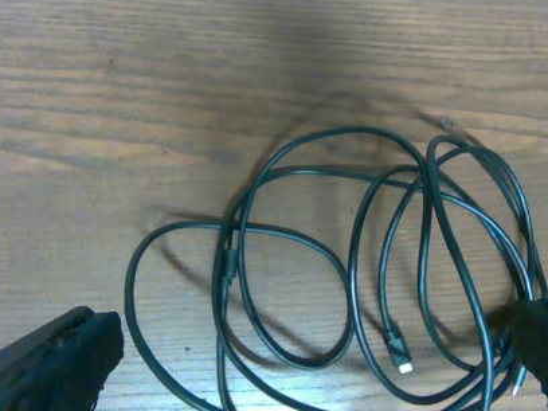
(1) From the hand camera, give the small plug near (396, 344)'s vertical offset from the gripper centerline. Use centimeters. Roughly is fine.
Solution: 15 centimeters down.
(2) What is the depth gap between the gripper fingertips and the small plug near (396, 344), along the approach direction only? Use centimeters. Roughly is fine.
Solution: 13 centimeters.
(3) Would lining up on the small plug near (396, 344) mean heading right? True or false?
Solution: True.
